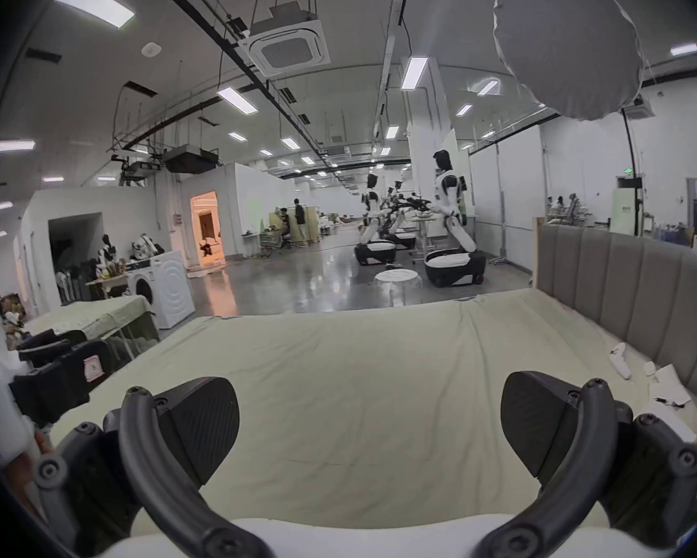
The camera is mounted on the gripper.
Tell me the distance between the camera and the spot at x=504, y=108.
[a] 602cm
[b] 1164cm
a
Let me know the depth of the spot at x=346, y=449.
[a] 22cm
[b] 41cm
b
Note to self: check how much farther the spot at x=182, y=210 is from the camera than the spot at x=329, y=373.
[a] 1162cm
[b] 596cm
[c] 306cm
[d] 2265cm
b
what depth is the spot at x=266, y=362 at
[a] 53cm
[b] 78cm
b
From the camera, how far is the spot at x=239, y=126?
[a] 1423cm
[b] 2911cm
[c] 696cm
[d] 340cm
c
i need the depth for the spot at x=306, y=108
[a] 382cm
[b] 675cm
b
